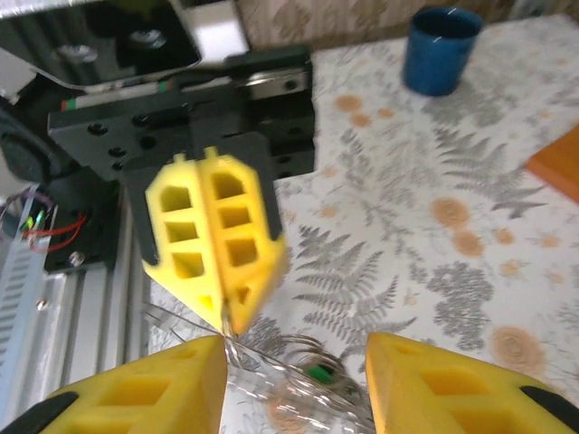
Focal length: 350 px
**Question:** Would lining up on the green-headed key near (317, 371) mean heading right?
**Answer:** Yes.

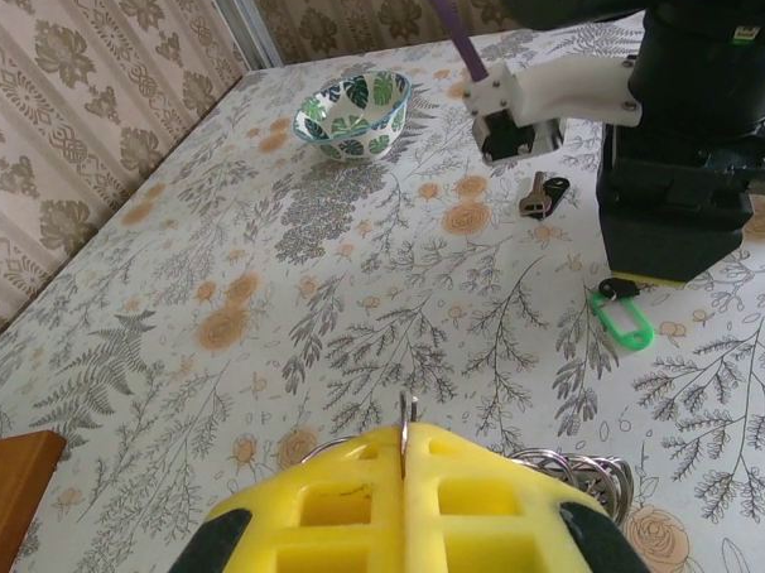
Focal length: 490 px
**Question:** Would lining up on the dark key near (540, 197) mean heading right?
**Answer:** Yes.

